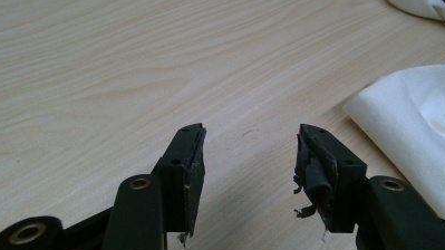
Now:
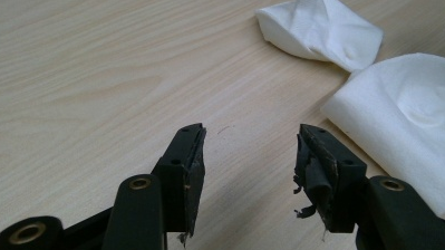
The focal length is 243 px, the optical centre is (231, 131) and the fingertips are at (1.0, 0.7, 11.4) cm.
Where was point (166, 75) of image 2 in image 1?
[191, 77]
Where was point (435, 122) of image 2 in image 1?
out of view
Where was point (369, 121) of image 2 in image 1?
[390, 120]
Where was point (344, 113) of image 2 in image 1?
[365, 111]
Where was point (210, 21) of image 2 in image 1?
[235, 26]
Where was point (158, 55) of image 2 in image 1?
[184, 57]
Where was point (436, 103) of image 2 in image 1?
out of view
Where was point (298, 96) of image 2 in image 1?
[320, 101]
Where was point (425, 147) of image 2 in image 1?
[443, 152]
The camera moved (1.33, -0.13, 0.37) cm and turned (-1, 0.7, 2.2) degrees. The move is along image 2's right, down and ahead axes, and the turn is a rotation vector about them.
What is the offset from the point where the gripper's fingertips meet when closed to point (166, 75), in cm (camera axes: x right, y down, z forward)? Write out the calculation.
Match in image 1: (191, 77)
Lens distortion: small
Without the rotation = (191, 77) rotated by (1, -0.7, -2.2) degrees = (186, 74)
Shift in x = 186 - 166 = 20 px
Pixels from centre = 186 - 231 = -45 px
Depth = (focal length * move right - pixels from centre * move ahead) / shift = (243 * 1.33 - (-45) * 0.37) / 20 = (323.19 - (-16.65)) / 20 = 339.84 / 20 = 17.0 cm
Right of the camera = (x - centre x) * depth / focal length = (166 - 231) * 17.0 / 243 = -4.5 cm
Down from the camera = (y - centre y) * depth / focal length = (75 - 131) * 17.0 / 243 = -3.9 cm
Offset = (right, down, depth) - fingertips = (-4.5, -3.9, 17.0) - (1.0, 0.7, 11.4) = (-5.5, -4.6, 5.6) cm
Is that point where the fingertips would close? no
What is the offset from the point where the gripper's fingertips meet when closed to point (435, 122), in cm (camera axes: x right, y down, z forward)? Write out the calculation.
Match in image 1: out of view, so can't triangulate
Estimated depth: about 15.5 cm
Right of the camera: about 13.2 cm
Down from the camera: about -0.6 cm
Offset = (right, down, depth) - fingertips = (13.2, -0.6, 15.5) - (1.0, 0.7, 11.4) = (12.2, -1.3, 4.1) cm
Is that point where the fingertips would close? no
